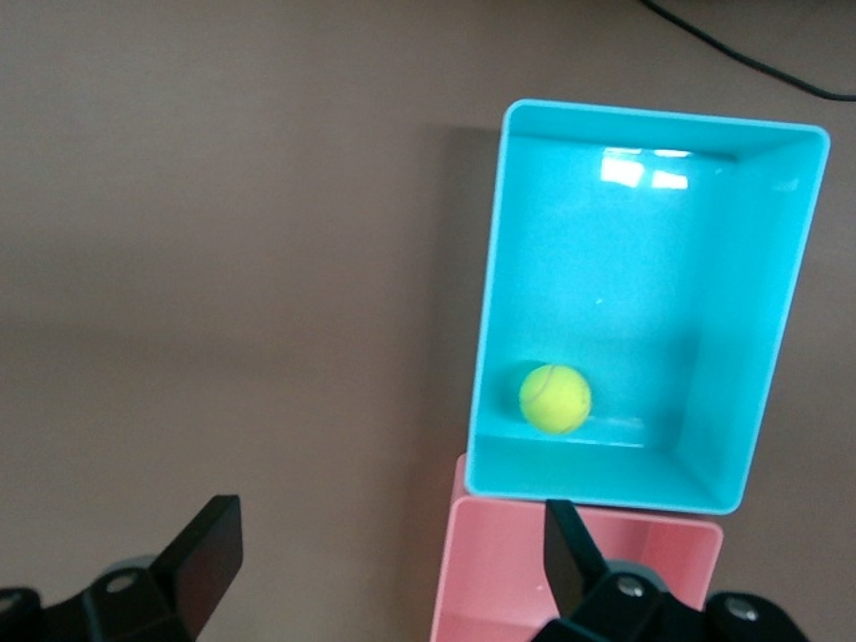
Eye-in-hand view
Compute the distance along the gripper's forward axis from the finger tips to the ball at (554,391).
about 30.6 cm
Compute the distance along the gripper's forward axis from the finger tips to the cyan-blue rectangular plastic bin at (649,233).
about 34.4 cm
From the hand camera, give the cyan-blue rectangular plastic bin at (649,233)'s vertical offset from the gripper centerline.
10.7 cm up
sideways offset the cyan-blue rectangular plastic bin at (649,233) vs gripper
22.3 cm to the right
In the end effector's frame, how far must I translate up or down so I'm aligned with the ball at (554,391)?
3.8 cm down
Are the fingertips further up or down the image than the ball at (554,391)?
down
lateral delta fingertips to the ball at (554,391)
12.6 cm to the right
